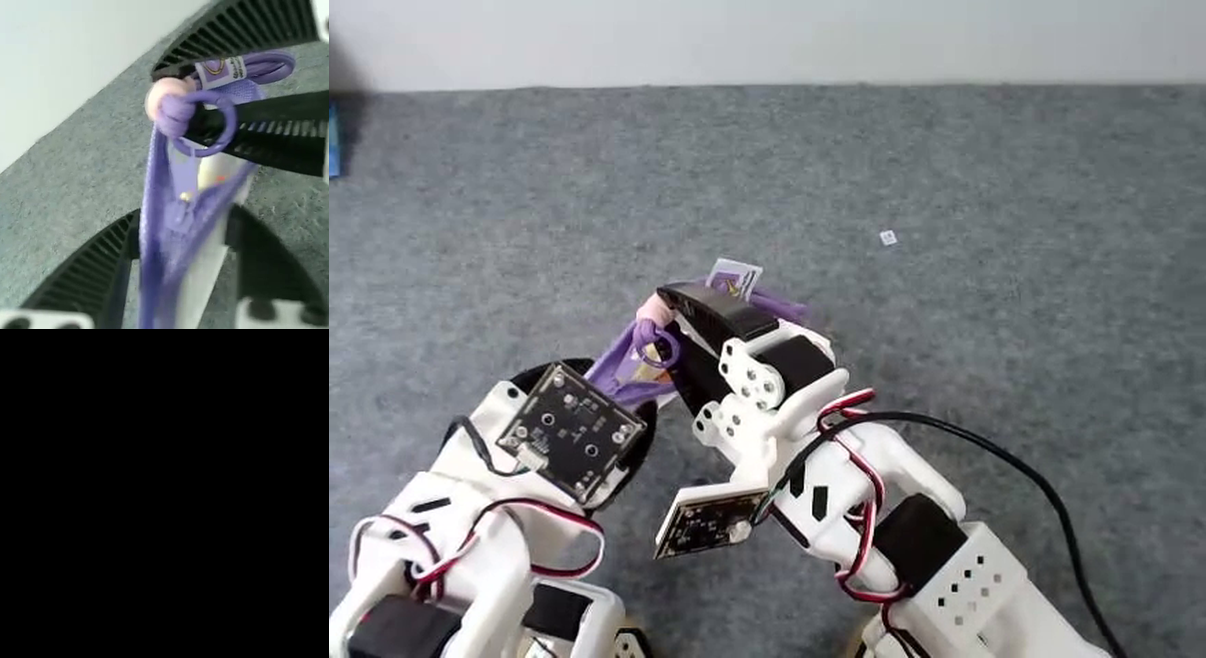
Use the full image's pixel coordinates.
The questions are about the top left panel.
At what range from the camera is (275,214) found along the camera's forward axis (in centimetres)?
28.0

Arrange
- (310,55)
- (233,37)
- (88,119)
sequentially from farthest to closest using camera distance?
(88,119), (310,55), (233,37)

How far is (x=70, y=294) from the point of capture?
87 mm

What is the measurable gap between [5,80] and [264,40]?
19.18 inches

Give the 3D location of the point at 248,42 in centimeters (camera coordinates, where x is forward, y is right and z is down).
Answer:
(10.7, 2.9, -4.2)

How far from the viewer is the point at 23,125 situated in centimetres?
54.1

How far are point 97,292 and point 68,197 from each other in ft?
1.114

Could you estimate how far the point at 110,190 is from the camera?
1.270 ft

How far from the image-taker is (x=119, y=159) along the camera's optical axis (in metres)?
0.405

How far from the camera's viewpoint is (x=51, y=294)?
0.284ft

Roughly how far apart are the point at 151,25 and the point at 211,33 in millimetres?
454

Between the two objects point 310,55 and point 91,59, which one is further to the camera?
point 91,59

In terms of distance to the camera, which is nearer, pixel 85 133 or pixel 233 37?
pixel 233 37

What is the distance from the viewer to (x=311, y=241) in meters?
0.258

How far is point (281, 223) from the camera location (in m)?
0.274

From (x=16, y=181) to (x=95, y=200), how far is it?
16.3 cm

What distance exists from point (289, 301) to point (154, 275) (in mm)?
64

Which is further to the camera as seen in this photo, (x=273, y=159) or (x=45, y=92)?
(x=45, y=92)

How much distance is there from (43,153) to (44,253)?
6.38 inches

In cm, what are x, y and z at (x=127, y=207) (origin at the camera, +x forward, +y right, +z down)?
(36.3, -4.3, 5.0)

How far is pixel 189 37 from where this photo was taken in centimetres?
11.7

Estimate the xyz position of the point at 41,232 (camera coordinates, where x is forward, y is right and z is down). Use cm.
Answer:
(40.3, -15.8, 8.7)

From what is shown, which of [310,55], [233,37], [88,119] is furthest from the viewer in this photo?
[88,119]
